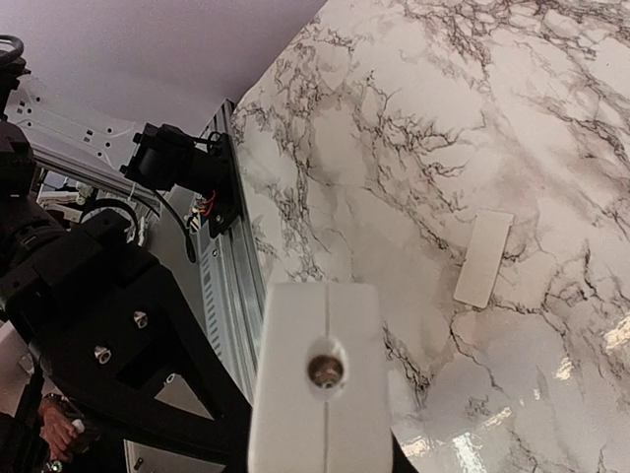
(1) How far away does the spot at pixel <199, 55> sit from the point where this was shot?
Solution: It's 54.5 cm away.
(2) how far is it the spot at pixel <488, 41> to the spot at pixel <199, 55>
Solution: I get 50.2 cm.
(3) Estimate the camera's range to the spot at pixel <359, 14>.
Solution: The camera is 38.4 cm from the spot at pixel <359, 14>.
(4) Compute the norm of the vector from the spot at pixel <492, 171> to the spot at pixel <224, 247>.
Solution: 33.9 cm
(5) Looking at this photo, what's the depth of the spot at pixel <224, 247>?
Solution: Estimated at 44.2 cm.
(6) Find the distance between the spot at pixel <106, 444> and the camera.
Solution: 68.5 cm.
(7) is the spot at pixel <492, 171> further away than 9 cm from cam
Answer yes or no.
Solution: yes
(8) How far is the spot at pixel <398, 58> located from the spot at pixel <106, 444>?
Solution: 105.1 cm
